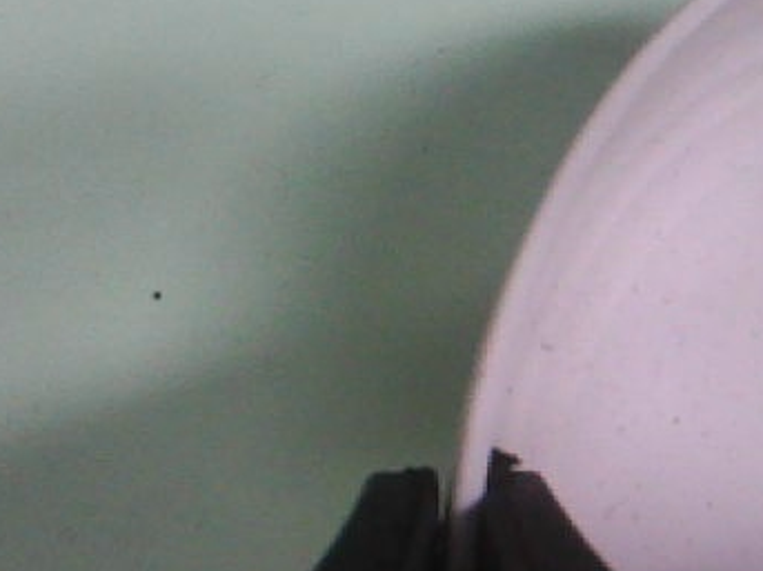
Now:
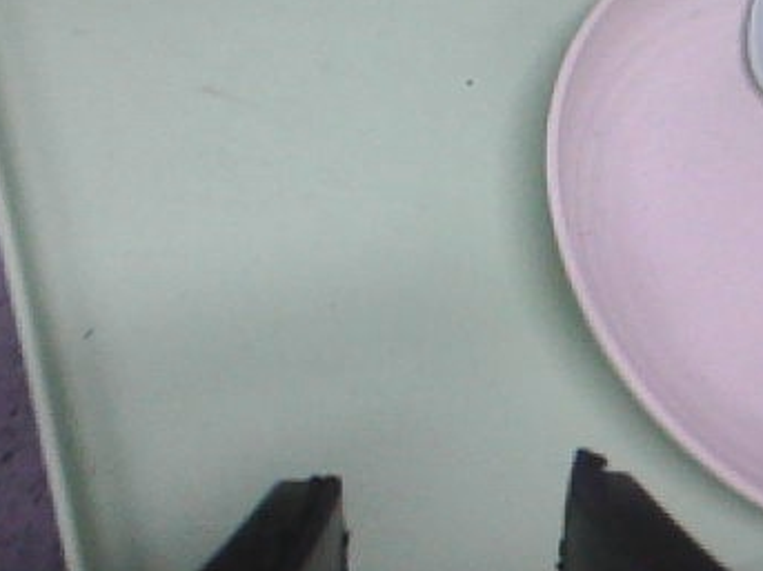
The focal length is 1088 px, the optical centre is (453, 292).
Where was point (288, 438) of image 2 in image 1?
out of view
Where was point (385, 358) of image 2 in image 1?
out of view
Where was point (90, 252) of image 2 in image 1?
out of view
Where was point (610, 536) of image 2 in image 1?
on the gripper
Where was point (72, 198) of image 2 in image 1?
out of view
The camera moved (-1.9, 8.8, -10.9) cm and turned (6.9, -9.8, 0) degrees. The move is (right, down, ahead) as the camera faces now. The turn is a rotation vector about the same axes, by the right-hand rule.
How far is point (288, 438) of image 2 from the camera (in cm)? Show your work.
In image 1: out of view, so can't triangulate
Depth ≈ 27.2 cm
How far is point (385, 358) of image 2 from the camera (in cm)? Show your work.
In image 1: out of view, so can't triangulate
Depth ≈ 28.5 cm
